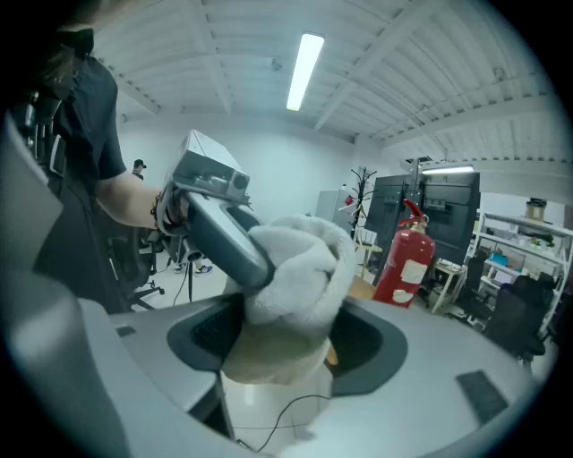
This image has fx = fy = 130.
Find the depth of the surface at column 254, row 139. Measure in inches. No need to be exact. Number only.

86

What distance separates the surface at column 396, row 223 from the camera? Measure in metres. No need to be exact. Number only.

1.06

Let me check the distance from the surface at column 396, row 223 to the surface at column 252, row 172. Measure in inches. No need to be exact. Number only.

89

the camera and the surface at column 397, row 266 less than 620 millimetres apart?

Yes

